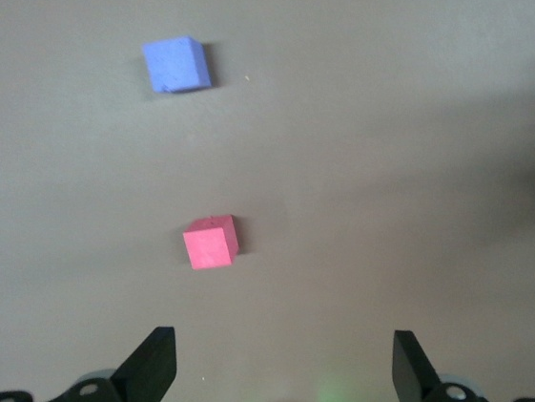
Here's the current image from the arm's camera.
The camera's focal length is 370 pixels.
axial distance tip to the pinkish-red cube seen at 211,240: 14.6 in
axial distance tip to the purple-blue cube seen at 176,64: 12.6 in
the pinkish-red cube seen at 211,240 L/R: left
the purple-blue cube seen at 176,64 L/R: left
